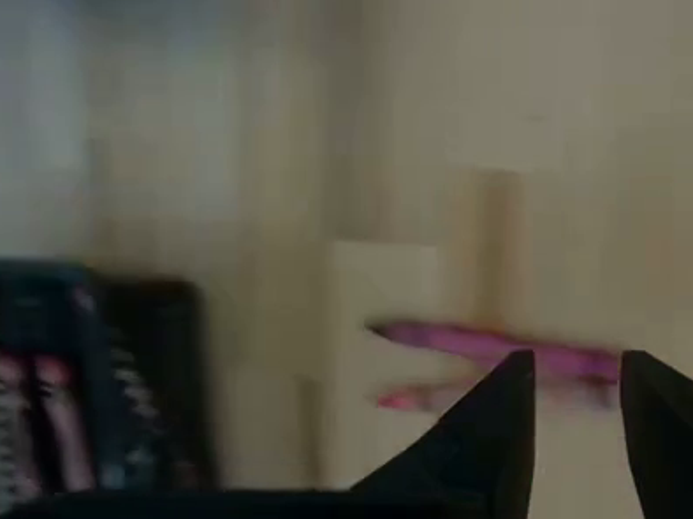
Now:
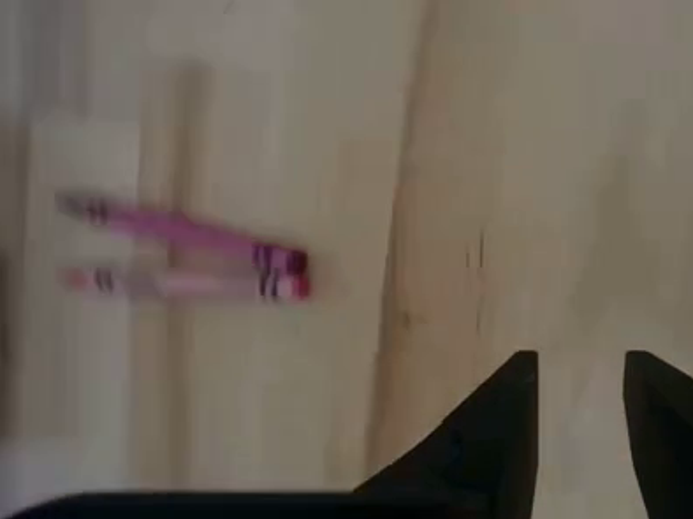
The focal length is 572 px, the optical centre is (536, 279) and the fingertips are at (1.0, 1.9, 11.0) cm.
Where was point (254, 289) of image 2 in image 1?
[581, 399]
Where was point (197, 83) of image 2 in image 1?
[505, 193]
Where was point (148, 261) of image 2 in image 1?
[462, 378]
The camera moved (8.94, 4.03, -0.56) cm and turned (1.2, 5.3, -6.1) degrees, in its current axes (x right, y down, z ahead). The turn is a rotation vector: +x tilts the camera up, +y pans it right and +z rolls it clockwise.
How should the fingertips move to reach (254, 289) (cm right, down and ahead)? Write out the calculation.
In image 1: (581, 399)
Lens distortion: small
Corrected for the turn = (581, 399) rotated by (-1.2, -5.3, 6.1) degrees = (515, 413)
Parallax in x = 515 - 254 = 261 px
Pixels from centre = 515 - 536 = -21 px
Depth = (focal length * move right - pixels from centre * move ahead) / parallax = (572 * 8.94 - (-21) * (-0.56)) / 261 = (5113.68 - 11.76) / 261 = 5101.92 / 261 = 19.5 cm
Right of the camera = (x - centre x) * depth / focal length = (254 - 536) * 19.5 / 572 = -9.6 cm
Down from the camera = (y - centre y) * depth / focal length = (289 - 279) * 19.5 / 572 = 0.3 cm
From the fingertips = (right, down, depth) - fingertips = (-9.6, 0.3, 19.5) - (1.0, 1.9, 11.0) = (-10.6, -1.6, 8.5) cm
Between the fingers? no
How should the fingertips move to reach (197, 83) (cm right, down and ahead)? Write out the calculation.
In image 1: (505, 193)
Lens distortion: small
Corrected for the turn = (505, 193) rotated by (-1.2, -5.3, 6.1) degrees = (461, 199)
Parallax in x = 461 - 197 = 264 px
Pixels from centre = 461 - 536 = -75 px
Depth = (focal length * move right - pixels from centre * move ahead) / parallax = (572 * 8.94 - (-75) * (-0.56)) / 264 = (5113.68 - 42) / 264 = 5071.68 / 264 = 19.2 cm
Right of the camera: about -11.5 cm
Down from the camera: about -6.7 cm
From the fingertips = (right, down, depth) - fingertips = (-11.5, -6.7, 19.2) - (1.0, 1.9, 11.0) = (-12.5, -8.6, 8.2) cm
Between the fingers? no
